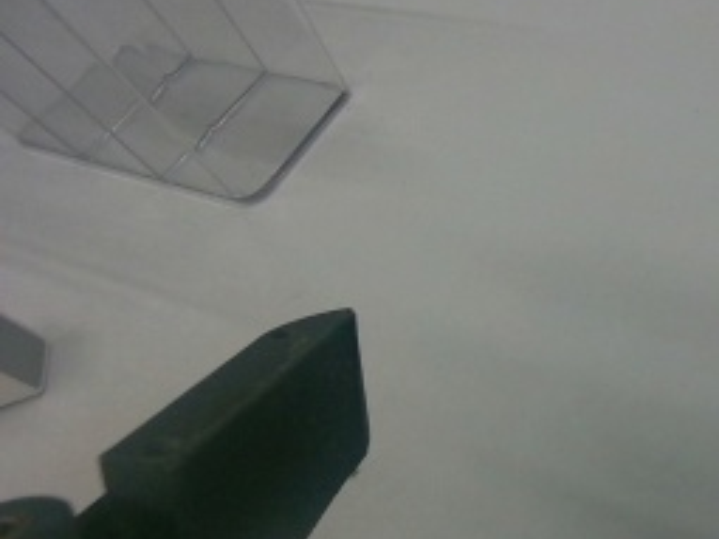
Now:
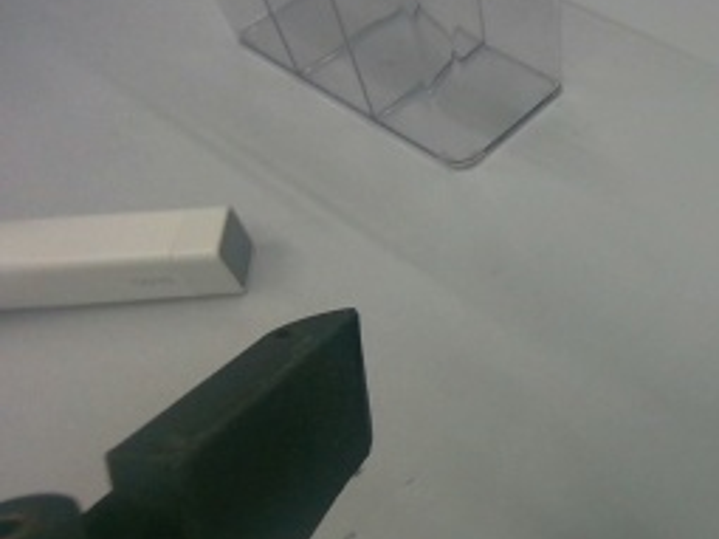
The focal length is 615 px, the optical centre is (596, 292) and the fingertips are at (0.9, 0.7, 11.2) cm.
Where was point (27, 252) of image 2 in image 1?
out of view
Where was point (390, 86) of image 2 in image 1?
[175, 141]
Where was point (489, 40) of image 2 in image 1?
[269, 67]
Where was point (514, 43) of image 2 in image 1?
[292, 62]
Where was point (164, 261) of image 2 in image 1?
out of view
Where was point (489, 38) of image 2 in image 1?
[268, 65]
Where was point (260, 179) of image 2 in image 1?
[50, 272]
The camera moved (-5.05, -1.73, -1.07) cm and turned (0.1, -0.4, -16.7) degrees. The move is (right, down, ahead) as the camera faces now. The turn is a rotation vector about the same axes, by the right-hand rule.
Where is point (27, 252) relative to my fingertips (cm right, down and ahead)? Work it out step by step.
In image 1: out of view, so can't triangulate
Estimated depth ≈ 16.1 cm
Right of the camera ≈ -15.1 cm
Down from the camera ≈ -1.1 cm
From the fingertips = (right, down, depth) - fingertips = (-15.1, -1.1, 16.1) - (0.9, 0.7, 11.2) = (-16.0, -1.8, 4.9) cm
Between the fingers? no
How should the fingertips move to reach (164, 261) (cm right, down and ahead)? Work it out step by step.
In image 1: out of view, so can't triangulate
Estimated depth ≈ 16.4 cm
Right of the camera = (x - centre x) × depth / focal length = (164 - 596) × 16.4 / 615 = -11.5 cm
Down from the camera = (y - centre y) × depth / focal length = (261 - 292) × 16.4 / 615 = -0.8 cm
From the fingertips = (right, down, depth) - fingertips = (-11.5, -0.8, 16.4) - (0.9, 0.7, 11.2) = (-12.4, -1.5, 5.2) cm
Between the fingers? no
